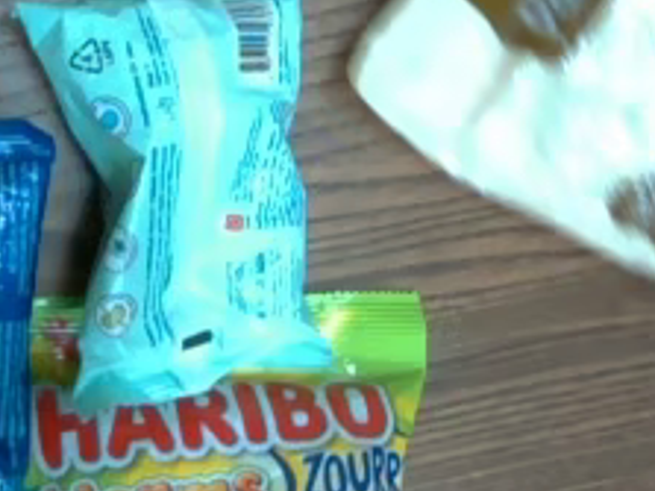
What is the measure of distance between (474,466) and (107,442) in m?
0.14

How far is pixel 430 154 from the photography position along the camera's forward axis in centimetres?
31.8

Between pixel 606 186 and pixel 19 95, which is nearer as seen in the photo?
pixel 19 95

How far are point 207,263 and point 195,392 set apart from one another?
39 millimetres

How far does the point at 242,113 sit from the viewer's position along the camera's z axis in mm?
261

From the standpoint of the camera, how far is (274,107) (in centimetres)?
26.9

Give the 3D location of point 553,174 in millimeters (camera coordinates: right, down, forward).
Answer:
(72, -24, 324)

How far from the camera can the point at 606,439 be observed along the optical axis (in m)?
0.37

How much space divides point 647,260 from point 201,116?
0.589ft

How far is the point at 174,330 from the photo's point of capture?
0.894 ft

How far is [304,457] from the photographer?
0.28 meters

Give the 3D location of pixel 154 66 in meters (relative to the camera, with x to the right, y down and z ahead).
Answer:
(-0.046, -0.047, 0.246)

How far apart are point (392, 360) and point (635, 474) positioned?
0.12m

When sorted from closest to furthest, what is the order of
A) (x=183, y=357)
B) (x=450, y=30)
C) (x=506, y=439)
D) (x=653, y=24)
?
(x=183, y=357), (x=450, y=30), (x=653, y=24), (x=506, y=439)

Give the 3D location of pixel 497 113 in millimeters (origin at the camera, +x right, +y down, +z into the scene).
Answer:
(52, -42, 310)

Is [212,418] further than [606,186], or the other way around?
[606,186]

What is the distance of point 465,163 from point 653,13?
0.255 ft

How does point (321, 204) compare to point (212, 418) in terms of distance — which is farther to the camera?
point (321, 204)

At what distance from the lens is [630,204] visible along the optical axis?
13.19 inches

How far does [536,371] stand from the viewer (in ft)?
1.16

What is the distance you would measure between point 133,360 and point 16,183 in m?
0.06

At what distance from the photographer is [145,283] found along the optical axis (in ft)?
0.86

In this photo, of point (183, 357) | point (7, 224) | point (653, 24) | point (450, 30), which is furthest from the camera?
point (653, 24)
